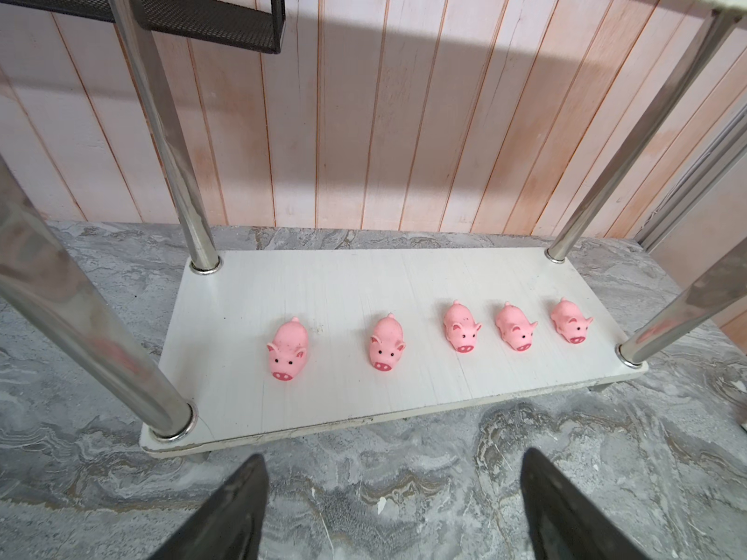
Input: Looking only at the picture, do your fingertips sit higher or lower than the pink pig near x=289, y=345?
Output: Lower
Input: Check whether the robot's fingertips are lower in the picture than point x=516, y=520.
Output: No
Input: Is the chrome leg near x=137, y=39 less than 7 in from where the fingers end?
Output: No
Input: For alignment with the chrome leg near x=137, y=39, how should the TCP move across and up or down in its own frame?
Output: Left 6.4 in, up 5.1 in
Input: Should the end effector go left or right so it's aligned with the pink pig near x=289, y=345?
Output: Left
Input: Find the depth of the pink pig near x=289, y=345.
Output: Approx. 10.4 in
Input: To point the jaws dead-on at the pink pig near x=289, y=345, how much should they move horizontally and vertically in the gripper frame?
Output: Left 3.5 in, down 2.8 in
